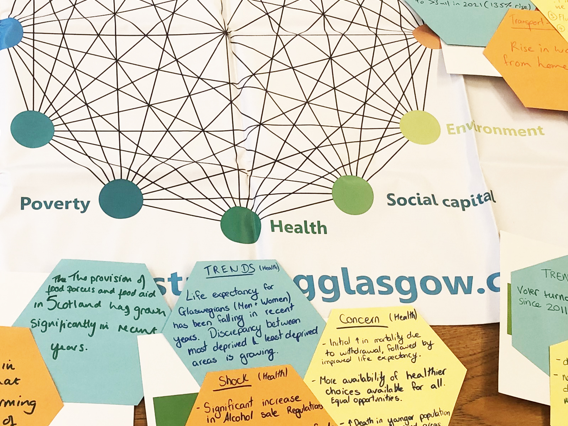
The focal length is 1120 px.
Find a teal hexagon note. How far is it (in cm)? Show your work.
Location: (242, 318)
Endpoints: (170, 316), (324, 321)
Size in pixels = sqrt((324 - 170)^2 + (321 - 316)^2) = 154 px
Physical size: about 15.9 cm
Depth = focal length * physical size / size in pixels = 1120 * 15.9 / 154 = 115.6 cm
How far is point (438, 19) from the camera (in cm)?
138.0
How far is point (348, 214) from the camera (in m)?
1.240
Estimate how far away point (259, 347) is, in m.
1.138
